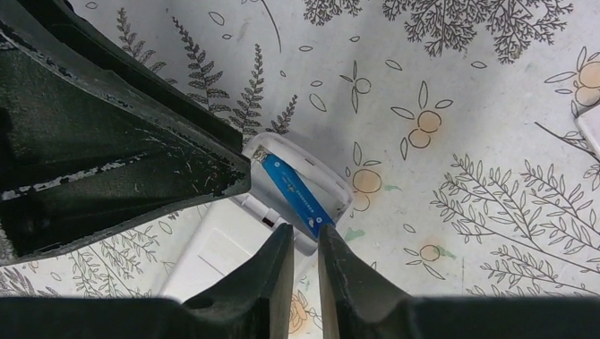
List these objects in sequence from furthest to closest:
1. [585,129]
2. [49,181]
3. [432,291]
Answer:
[432,291], [585,129], [49,181]

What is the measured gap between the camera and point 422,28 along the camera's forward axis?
0.15 metres

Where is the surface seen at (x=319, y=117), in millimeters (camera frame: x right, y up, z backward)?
(9, 23, -174)

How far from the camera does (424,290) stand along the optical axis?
0.577 ft

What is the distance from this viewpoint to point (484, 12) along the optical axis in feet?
0.49

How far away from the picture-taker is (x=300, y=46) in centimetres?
17.0

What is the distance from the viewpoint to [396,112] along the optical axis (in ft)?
0.54

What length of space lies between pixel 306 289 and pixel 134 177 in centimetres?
10.1

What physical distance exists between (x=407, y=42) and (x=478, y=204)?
74 millimetres

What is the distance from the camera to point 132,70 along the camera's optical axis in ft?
0.46

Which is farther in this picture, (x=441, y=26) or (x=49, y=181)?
(x=441, y=26)

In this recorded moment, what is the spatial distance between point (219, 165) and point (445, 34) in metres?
0.10

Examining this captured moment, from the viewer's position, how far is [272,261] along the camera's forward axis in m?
0.10

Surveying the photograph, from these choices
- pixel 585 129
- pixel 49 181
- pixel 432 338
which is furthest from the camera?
pixel 585 129

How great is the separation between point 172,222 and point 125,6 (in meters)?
0.11

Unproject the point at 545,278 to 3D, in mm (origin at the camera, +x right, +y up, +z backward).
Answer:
(105, -47, -161)

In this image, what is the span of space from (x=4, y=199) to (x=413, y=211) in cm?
14.7

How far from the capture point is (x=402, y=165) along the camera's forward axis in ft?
0.55

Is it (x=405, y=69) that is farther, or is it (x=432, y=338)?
(x=405, y=69)

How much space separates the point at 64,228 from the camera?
0.421 ft

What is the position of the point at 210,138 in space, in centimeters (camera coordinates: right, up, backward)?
(-3.1, 1.1, -13.6)

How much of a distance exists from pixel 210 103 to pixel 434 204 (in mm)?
113

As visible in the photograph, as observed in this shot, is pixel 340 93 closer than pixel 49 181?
No
